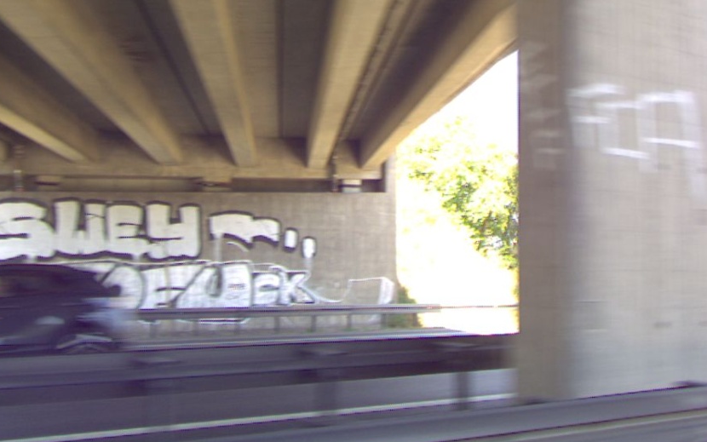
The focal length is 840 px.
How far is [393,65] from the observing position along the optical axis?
21.0 metres

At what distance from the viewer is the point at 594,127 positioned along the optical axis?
565 cm

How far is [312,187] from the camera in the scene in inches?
1231

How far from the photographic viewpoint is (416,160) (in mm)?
51698

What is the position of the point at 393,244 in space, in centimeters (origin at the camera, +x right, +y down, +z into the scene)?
(145, 89, 3182)

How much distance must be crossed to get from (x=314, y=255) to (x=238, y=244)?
304 centimetres

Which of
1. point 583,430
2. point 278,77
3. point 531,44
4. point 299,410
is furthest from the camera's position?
point 278,77

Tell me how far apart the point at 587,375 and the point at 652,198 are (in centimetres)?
130

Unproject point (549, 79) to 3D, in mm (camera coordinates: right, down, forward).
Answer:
(1250, -870, 5515)

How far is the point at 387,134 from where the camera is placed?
25010mm

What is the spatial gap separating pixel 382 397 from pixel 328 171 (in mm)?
21250

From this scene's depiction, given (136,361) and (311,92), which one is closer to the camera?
(136,361)

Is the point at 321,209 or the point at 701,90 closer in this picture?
the point at 701,90

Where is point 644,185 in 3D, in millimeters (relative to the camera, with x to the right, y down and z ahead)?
(1988, -233, 5930)

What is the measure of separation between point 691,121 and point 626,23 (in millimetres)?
917

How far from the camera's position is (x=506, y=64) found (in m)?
5.88

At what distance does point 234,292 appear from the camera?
13.9 m

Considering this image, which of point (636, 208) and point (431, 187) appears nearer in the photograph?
point (636, 208)

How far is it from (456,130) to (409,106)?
2925cm

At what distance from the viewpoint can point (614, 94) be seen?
228 inches

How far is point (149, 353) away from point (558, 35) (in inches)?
137

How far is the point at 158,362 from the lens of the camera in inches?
222

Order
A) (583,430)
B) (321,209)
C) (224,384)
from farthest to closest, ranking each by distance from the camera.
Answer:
(321,209)
(224,384)
(583,430)
